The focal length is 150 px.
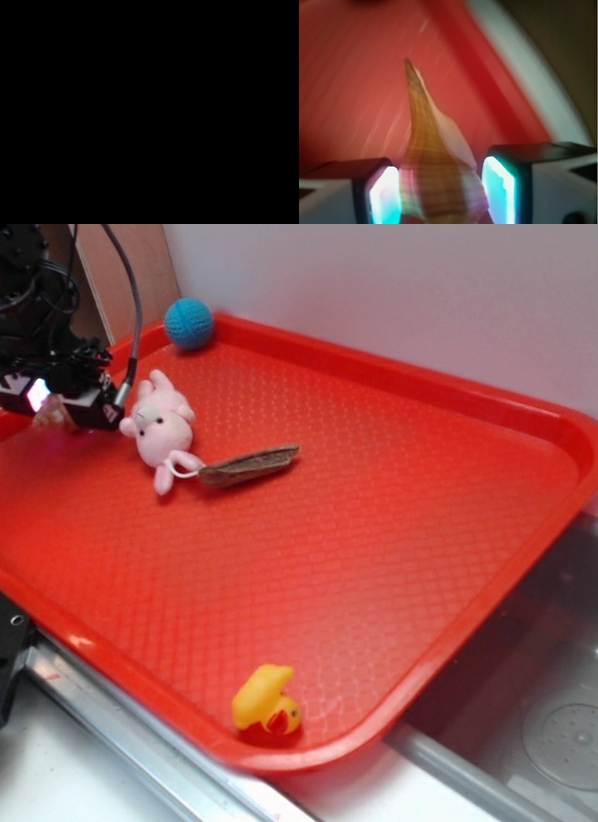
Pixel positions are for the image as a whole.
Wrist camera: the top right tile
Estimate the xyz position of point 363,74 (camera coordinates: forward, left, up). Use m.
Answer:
(0.089, 0.045, 0.024)

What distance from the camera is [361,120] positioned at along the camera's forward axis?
8.4cm

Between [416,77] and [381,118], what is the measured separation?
3.1 centimetres

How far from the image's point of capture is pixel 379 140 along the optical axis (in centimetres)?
8.3

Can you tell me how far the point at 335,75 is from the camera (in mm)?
86

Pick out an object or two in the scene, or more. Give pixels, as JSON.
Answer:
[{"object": "small tan-orange ridged spiral shell", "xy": [434, 158]}]

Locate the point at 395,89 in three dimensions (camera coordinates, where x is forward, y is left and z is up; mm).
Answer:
(90, 27, 15)

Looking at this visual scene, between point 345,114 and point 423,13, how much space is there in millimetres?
82

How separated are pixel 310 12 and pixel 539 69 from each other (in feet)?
0.536

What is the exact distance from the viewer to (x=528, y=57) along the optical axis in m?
0.105

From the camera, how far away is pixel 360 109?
8.5cm

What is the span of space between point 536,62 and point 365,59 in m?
0.113

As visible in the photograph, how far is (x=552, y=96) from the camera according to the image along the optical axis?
0.331 ft

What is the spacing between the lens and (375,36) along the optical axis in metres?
0.094

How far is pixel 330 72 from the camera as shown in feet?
0.282
